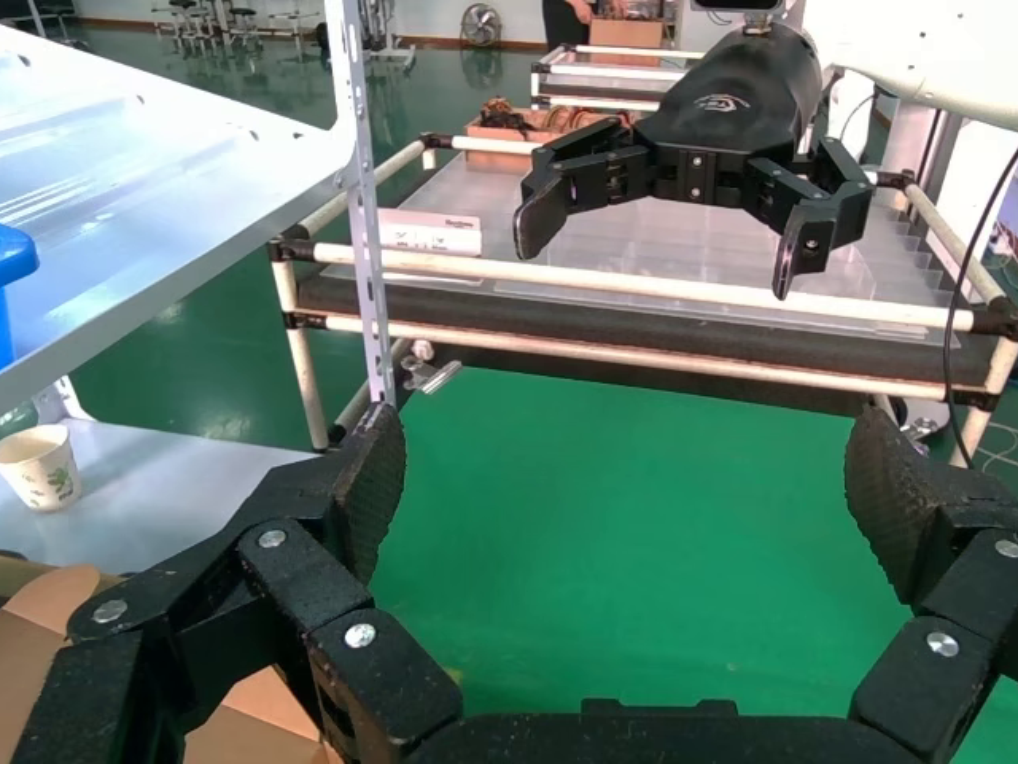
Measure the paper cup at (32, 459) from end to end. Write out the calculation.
Physical size ≈ 9.6 cm
Endpoints: (25, 431), (45, 511)
Size in the image = sqrt((45 - 25)^2 + (511 - 431)^2) = 82 px
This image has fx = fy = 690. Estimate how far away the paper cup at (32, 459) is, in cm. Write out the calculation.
Distance = focal length * physical size / size in the image = 690 * 9.6 / 82 = 80.8 cm
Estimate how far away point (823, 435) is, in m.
0.810
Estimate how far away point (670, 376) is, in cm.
108.9
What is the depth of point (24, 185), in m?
0.515
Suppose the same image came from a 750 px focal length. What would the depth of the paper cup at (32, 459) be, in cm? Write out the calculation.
Distance = focal length * physical size / size in the image = 750 * 9.6 / 82 = 87.8 cm
